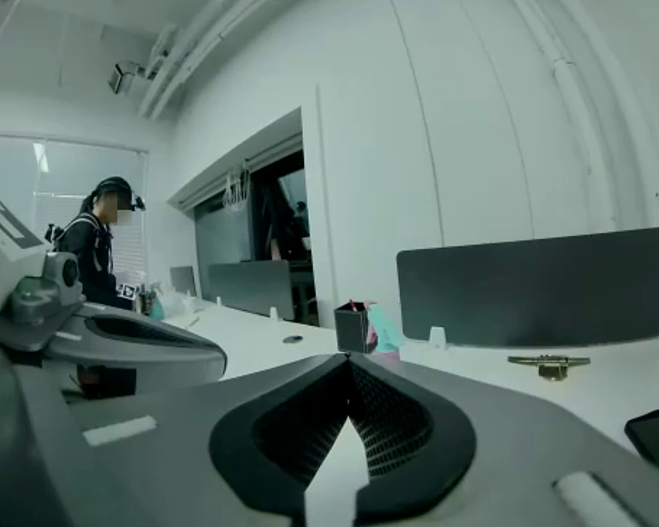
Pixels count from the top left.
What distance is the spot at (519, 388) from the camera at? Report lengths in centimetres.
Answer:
27.1 centimetres
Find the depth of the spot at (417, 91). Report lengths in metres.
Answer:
0.638 metres
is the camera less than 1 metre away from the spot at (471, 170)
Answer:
yes
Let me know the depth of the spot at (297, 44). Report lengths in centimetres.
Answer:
94.5 centimetres
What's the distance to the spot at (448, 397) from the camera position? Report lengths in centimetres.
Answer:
6.3 centimetres
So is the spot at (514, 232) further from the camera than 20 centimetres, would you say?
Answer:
yes
